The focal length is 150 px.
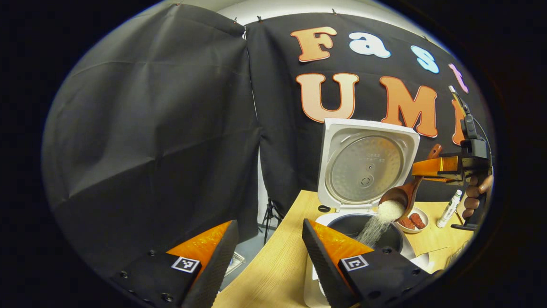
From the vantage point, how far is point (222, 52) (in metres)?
0.61

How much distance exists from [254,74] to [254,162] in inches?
26.35

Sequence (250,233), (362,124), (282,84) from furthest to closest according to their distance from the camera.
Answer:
1. (250,233)
2. (282,84)
3. (362,124)

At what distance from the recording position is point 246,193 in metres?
0.96

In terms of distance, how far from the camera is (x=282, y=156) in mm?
1009

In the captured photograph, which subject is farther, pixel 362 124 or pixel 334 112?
pixel 334 112

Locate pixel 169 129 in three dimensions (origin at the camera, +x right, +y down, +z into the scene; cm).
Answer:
(-36.8, -10.7, 44.3)

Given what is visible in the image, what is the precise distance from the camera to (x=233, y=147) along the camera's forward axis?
78.4 cm

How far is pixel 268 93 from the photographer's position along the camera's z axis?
2.921 ft

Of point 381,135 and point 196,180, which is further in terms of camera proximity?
point 196,180

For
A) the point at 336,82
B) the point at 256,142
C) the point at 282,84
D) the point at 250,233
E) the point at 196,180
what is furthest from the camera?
the point at 250,233

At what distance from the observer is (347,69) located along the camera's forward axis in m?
0.62

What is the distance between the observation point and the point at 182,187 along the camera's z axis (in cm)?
50.4

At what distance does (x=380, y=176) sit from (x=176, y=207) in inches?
27.11

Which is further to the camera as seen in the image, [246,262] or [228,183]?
[246,262]

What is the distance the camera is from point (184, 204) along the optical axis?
19.88 inches

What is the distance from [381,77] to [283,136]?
0.72 meters

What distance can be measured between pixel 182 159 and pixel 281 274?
1.839 feet

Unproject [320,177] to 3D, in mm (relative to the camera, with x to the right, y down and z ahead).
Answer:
(109, 59, 331)

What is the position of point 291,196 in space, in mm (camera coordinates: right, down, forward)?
(139, 364, 1102)

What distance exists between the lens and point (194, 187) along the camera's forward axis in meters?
0.56

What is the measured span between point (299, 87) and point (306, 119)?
227mm

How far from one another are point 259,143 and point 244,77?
20.19 inches
